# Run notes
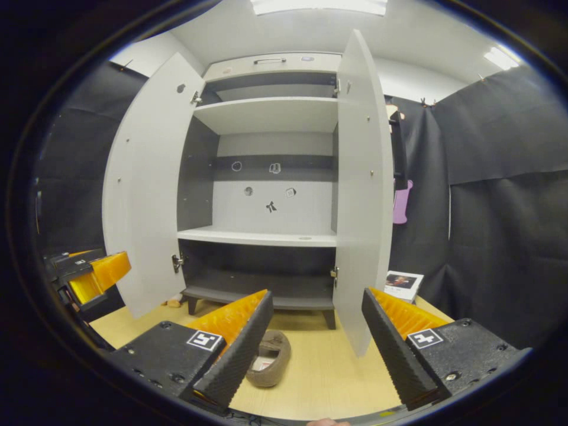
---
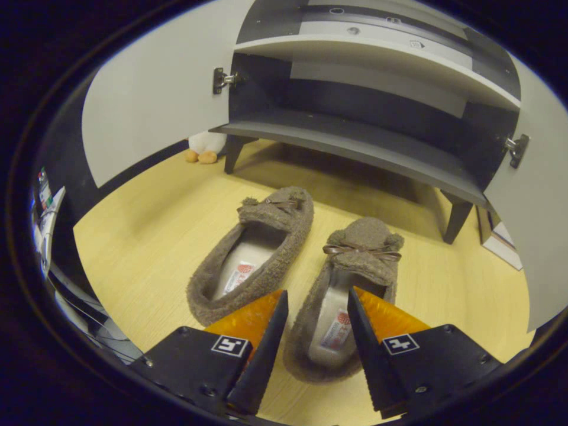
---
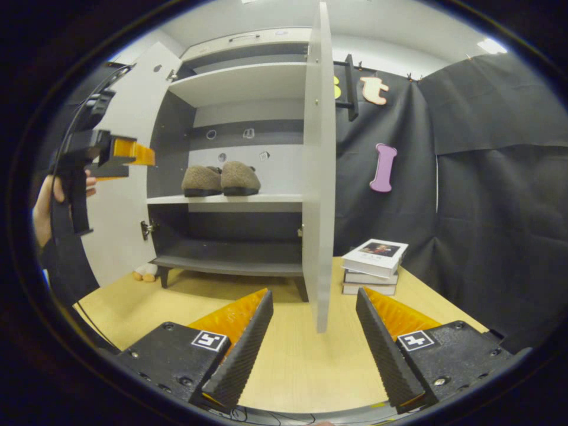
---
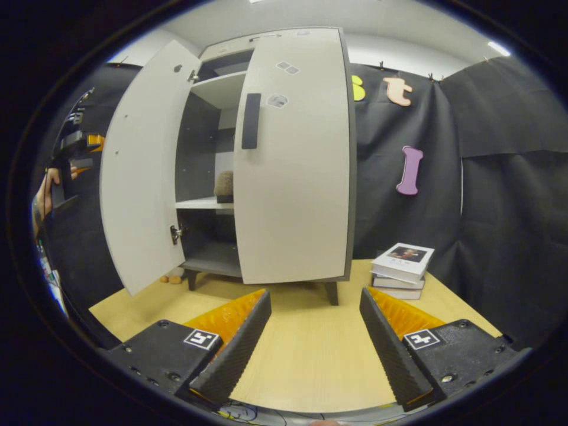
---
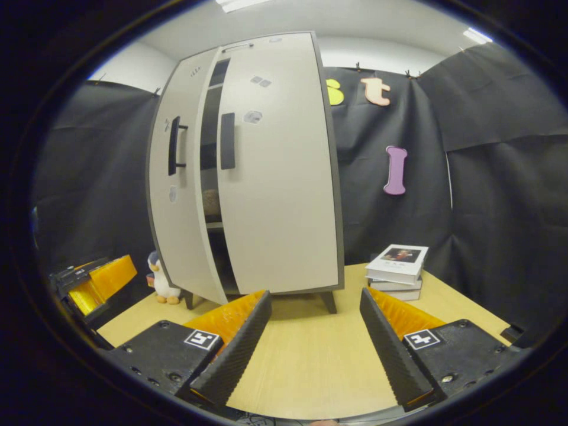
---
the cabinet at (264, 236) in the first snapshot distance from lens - 0.583 meters
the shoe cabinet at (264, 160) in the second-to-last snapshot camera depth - 0.459 meters
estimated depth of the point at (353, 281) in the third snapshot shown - 0.704 meters
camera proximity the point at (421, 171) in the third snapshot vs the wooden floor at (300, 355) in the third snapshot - the wooden floor at (300, 355) in the third snapshot
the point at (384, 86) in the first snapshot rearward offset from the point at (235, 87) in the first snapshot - 0.648 meters
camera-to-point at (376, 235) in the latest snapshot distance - 1.113 meters
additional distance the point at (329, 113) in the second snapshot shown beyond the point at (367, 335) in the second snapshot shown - 0.455 meters
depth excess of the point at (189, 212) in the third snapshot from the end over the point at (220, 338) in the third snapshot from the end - 0.778 meters
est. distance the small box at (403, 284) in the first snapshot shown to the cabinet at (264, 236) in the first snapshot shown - 0.730 meters
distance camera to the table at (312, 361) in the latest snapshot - 0.371 meters
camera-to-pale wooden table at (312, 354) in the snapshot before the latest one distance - 0.376 meters
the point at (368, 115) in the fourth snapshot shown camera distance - 1.030 meters
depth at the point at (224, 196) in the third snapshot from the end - 0.477 meters
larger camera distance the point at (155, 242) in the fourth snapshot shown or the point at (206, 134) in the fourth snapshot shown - the point at (206, 134) in the fourth snapshot shown
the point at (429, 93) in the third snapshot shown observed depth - 0.943 meters
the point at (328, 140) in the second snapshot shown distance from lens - 0.279 meters
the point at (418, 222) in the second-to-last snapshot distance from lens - 1.044 meters
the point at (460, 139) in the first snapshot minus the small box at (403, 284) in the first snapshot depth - 0.142 meters
